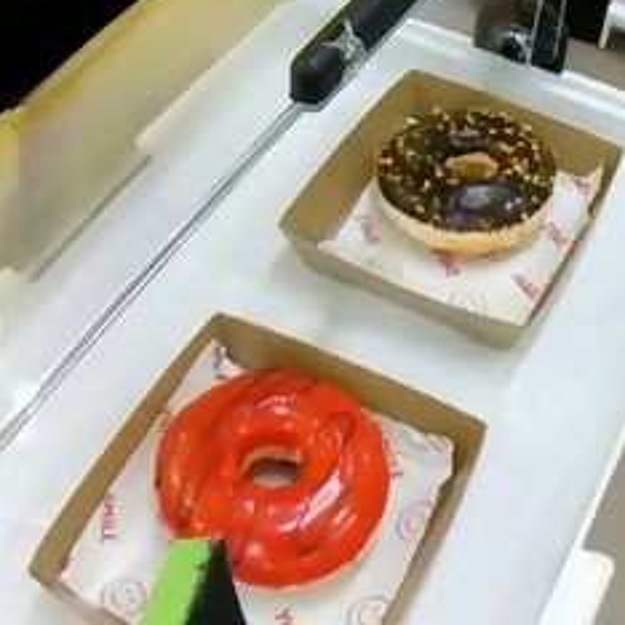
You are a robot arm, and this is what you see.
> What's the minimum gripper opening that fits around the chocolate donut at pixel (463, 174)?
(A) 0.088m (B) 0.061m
(A) 0.088m
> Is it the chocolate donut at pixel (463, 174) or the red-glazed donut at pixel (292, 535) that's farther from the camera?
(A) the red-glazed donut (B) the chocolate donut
(B) the chocolate donut
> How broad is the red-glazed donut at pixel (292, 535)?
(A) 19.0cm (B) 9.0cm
(B) 9.0cm
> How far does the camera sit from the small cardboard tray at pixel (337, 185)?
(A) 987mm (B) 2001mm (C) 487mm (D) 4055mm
(C) 487mm
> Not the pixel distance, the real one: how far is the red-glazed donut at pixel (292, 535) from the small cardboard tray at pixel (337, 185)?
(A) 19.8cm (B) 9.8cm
(A) 19.8cm
